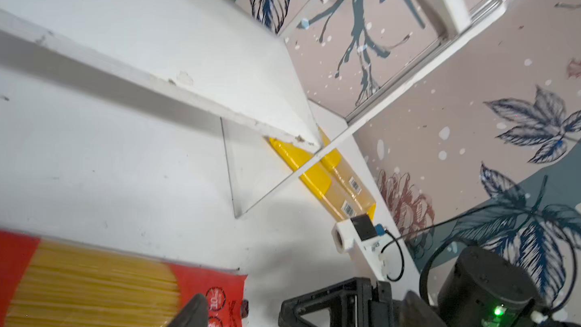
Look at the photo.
Should the hand be moved left or right to match up with the red-ended spaghetti packet at pixel (36, 312)?
A) left
B) right
A
How much more must the gripper move forward for its fingers to be level with the red-ended spaghetti packet at pixel (36, 312)?
A) 5.5cm
B) 11.0cm
C) 15.5cm
D) 7.8cm
A
